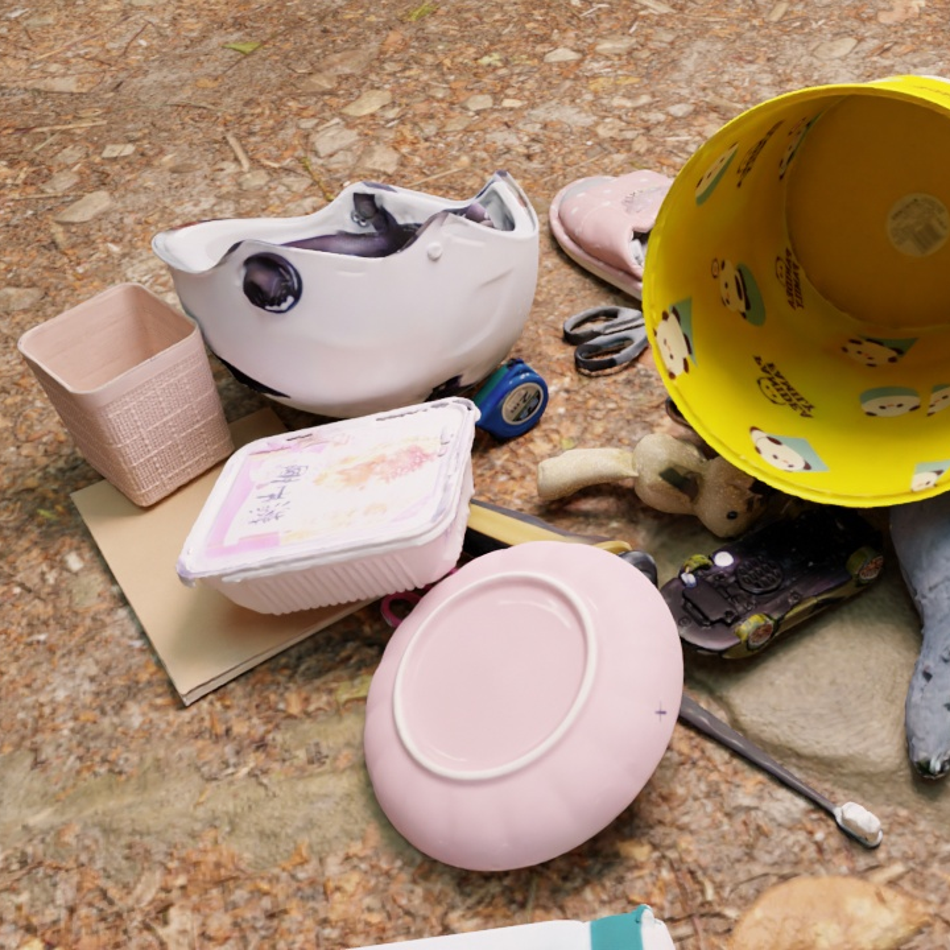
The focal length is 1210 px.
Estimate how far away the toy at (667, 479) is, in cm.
79.4
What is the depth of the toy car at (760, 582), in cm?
73.9
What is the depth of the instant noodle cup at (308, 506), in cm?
74.1
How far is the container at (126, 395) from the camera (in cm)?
81.1
